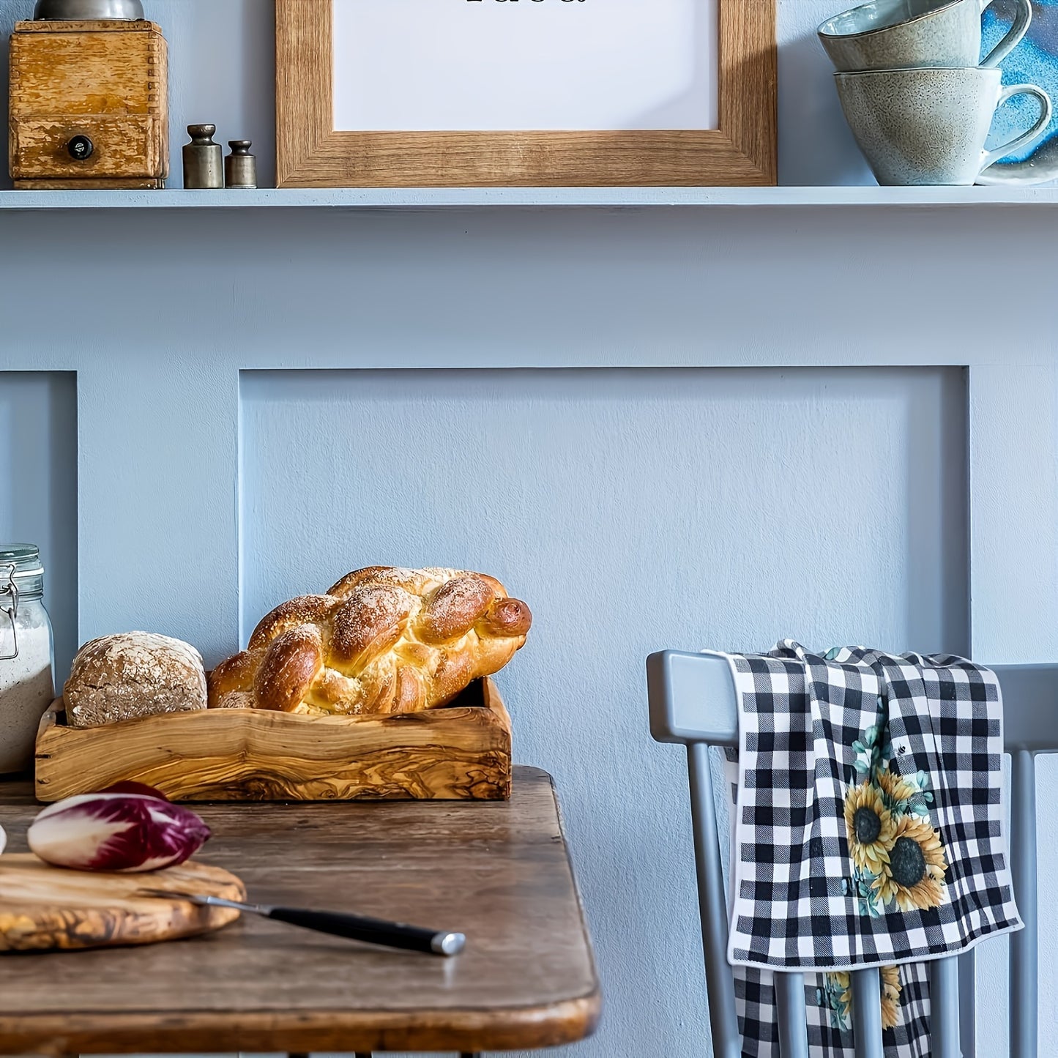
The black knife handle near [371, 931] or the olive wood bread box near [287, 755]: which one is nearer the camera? black knife handle
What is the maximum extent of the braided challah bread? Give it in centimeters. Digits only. 23.5
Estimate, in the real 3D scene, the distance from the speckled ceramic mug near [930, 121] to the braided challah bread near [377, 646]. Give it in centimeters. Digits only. 56.4
